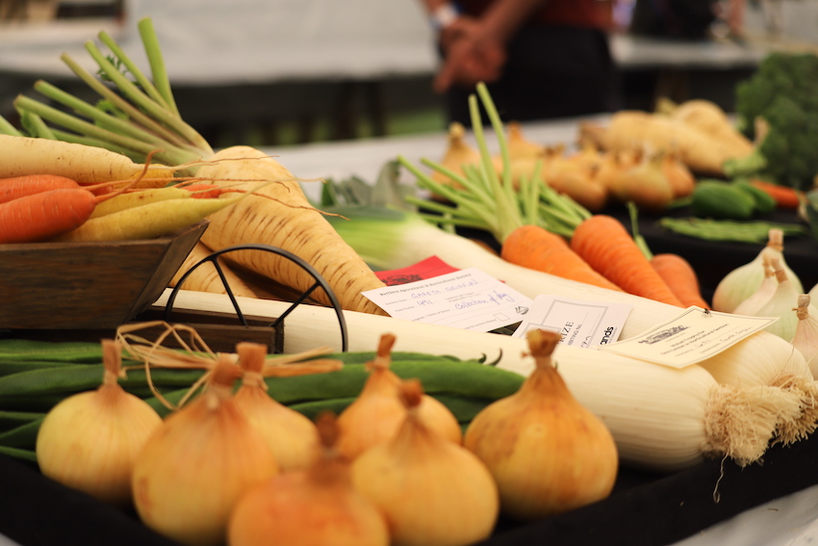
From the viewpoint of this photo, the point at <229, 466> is 526 millimetres away.
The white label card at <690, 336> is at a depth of 707 millimetres.
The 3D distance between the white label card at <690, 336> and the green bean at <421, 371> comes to 189 millimetres.
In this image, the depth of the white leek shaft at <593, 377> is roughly 656 millimetres.
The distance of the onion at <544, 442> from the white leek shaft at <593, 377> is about 104 millimetres.
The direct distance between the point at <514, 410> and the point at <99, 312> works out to 264 millimetres.
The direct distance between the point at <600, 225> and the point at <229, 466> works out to 573 millimetres.
